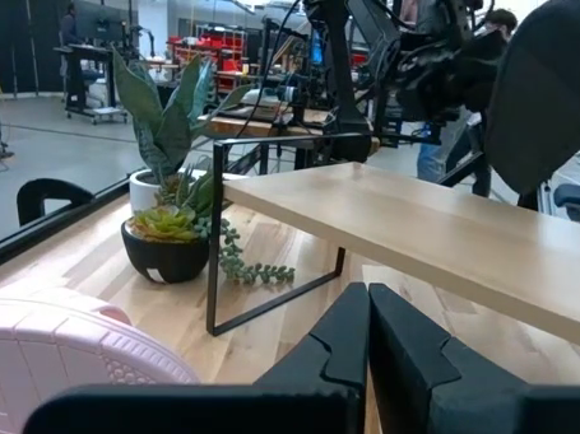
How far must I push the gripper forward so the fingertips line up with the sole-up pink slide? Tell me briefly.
Close to 9.9 cm.

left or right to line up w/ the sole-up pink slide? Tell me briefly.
Left, no doubt.

